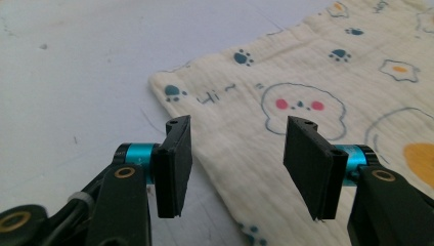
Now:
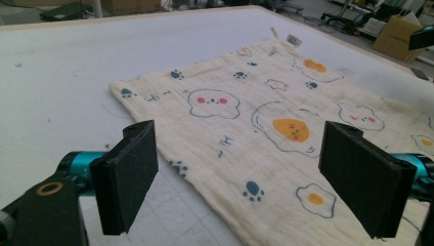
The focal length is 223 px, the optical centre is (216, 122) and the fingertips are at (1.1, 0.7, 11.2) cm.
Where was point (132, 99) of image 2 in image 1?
[180, 104]
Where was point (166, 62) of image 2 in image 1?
[227, 33]
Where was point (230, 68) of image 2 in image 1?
[322, 42]
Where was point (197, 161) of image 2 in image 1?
[280, 227]
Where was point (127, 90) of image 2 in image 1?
[173, 88]
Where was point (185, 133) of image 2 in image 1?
[260, 166]
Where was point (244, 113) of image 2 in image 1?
[353, 129]
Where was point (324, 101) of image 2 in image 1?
out of view
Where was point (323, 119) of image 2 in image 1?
out of view
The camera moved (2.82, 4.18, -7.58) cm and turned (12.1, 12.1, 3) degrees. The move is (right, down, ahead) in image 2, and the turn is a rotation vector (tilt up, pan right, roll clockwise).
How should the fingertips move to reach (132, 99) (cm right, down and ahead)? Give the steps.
In image 1: (180, 104)
Lens distortion: small
Corrected for the turn = (180, 104) rotated by (-12.1, -12.1, -3) degrees = (129, 155)
Disparity in y = 155 - 99 = 56 px
Pixels from centre = 155 - 122 = 33 px
Depth = (focal length · move down - pixels from centre · move ahead) / disparity = (223 · 4.18 - 33 · (-7.58)) / 56 = (932.14 - (-250.14)) / 56 = 1182.28 / 56 = 21.1 cm
Right of the camera = (x - centre x) · depth / focal length = (132 - 216) · 21.1 / 223 = -7.9 cm
Down from the camera = (y - centre y) · depth / focal length = (99 - 122) · 21.1 / 223 = -2.2 cm
Offset = (right, down, depth) - fingertips = (-7.9, -2.2, 21.1) - (1.1, 0.7, 11.2) = (-9.0, -2.9, 9.9) cm
Is that point where the fingertips would close? no
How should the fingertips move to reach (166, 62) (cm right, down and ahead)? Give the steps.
In image 1: (227, 33)
Lens distortion: small
Corrected for the turn = (227, 33) rotated by (-12.1, -12.1, -3) degrees = (177, 84)
Disparity in y = 84 - 62 = 22 px
Pixels from centre = 84 - 122 = -38 px
Depth = (focal length · move down - pixels from centre · move ahead) / disparity = (223 · 4.18 - (-38) · (-7.58)) / 22 = (932.14 - 288.04) / 22 = 644.1 / 22 = 29.3 cm
Right of the camera = (x - centre x) · depth / focal length = (166 - 216) · 29.3 / 223 = -6.6 cm
Down from the camera = (y - centre y) · depth / focal length = (62 - 122) · 29.3 / 223 = -7.9 cm
Offset = (right, down, depth) - fingertips = (-6.6, -7.9, 29.3) - (1.1, 0.7, 11.2) = (-7.7, -8.6, 18.1) cm
Is that point where the fingertips would close? no
